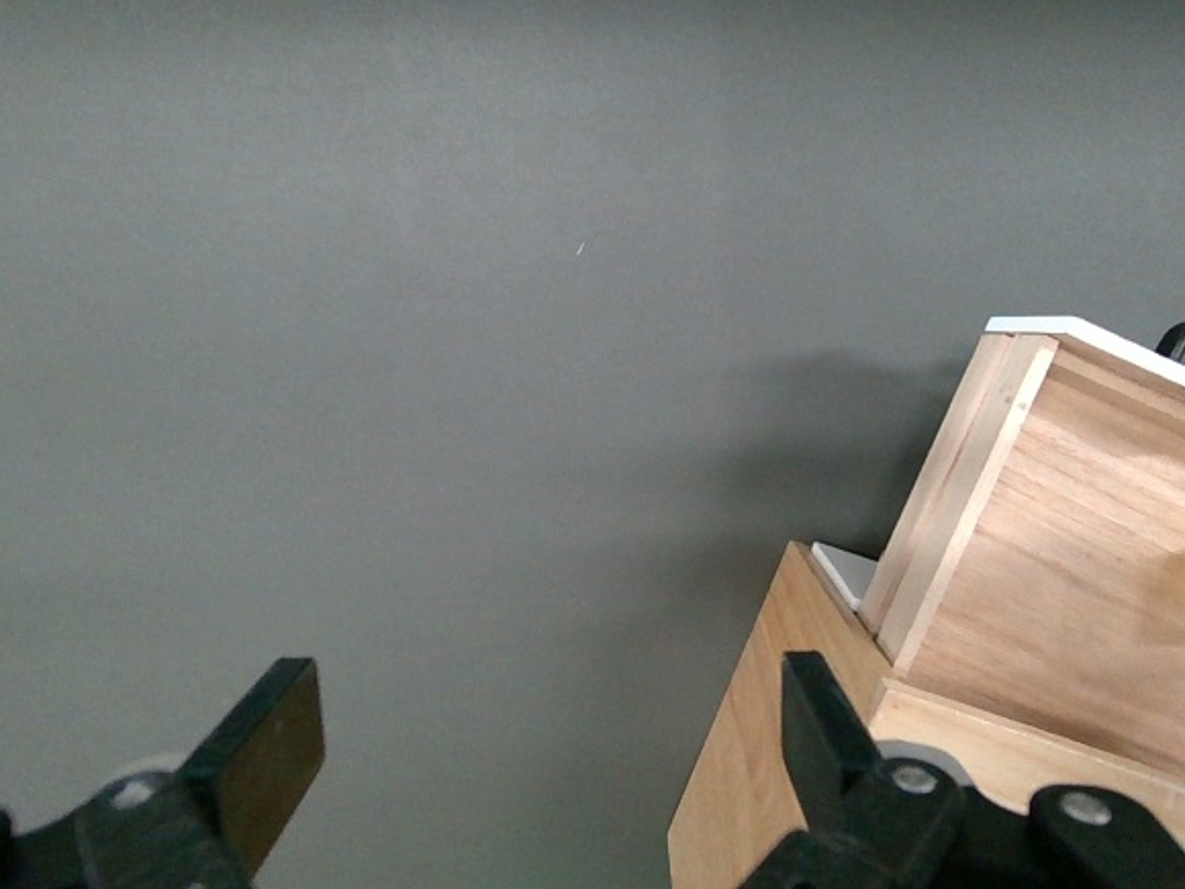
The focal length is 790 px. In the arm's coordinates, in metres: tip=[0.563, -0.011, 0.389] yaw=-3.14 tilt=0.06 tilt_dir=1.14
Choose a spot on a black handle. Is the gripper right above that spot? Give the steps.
Black handle: at (1181, 336)
Where the gripper would land: (604, 415)
Error right in the image ~ 0.299 m
Error up in the image ~ 0.059 m
Image right, in the arm's axes = (cos(yaw), sin(yaw)) = (cos(-3.14), sin(-3.14)) = (-1.000, -0.002)
Image up, in the arm's axes = (-sin(yaw), cos(yaw)) = (0.002, -1.000)
Move = error right * image right + error up * image up = 0.299 * (-1.000, -0.002) + 0.059 * (0.002, -1.000) = (-0.299, -0.060) m
Goal = tip + move = (0.563, -0.011) + (-0.299, -0.060) = (0.264, -0.071) m
Distance to move = sqrt((-0.299)**2 + (-0.060)**2) = 0.305 m
Lined up (within 0.02 m)? 0.305 >= 0.02, so no
